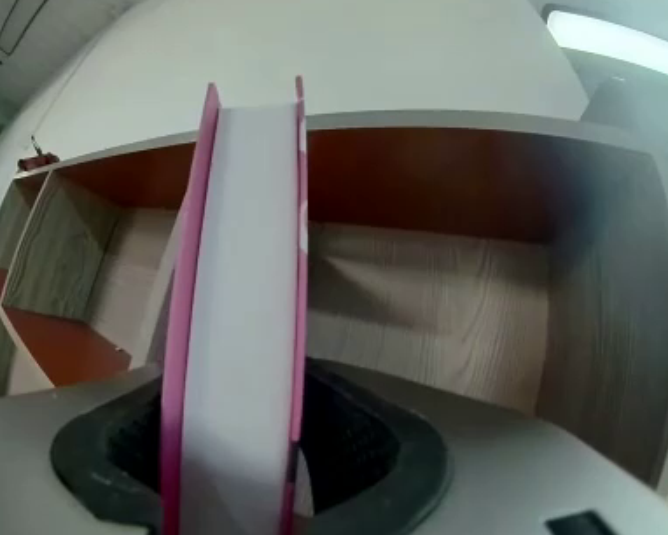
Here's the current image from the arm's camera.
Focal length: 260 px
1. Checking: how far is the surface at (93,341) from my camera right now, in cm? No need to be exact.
I'd estimate 24 cm.
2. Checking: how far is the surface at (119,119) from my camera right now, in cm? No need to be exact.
I'd estimate 44 cm.
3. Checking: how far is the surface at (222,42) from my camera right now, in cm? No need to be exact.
I'd estimate 42 cm.
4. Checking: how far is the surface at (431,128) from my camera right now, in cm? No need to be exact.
I'd estimate 12 cm.
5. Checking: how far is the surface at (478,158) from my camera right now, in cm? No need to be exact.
I'd estimate 13 cm.
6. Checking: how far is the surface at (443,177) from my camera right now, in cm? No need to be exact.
I'd estimate 16 cm.
